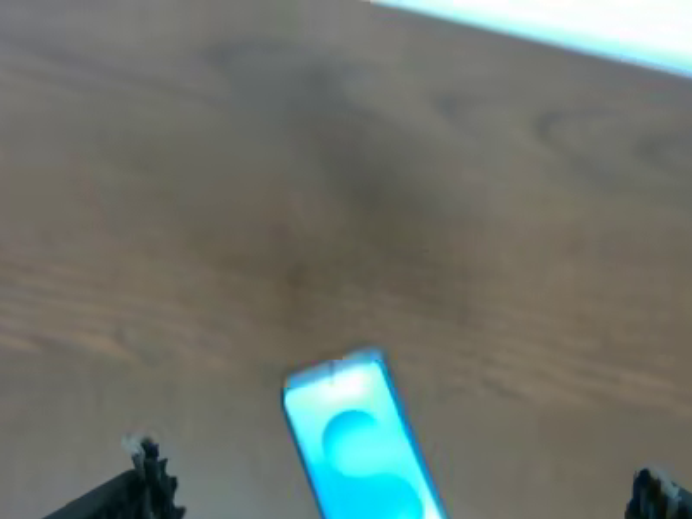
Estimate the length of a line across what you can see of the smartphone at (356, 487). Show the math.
True size: about 7.6 cm
Edges: (316, 502), (424, 464)
Size in the image = sqrt((424 - 316)^2 + (502 - 464)^2) = 114 px
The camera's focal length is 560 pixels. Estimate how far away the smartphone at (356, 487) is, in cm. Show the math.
Depth = focal length * true size / size in the image = 560 * 7.6 / 114 = 37.3 cm
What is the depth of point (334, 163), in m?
0.453
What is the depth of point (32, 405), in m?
0.353
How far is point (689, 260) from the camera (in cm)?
50.7
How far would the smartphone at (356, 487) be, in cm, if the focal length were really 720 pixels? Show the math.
Depth = focal length * true size / size in the image = 720 * 7.6 / 114 = 48.0 cm
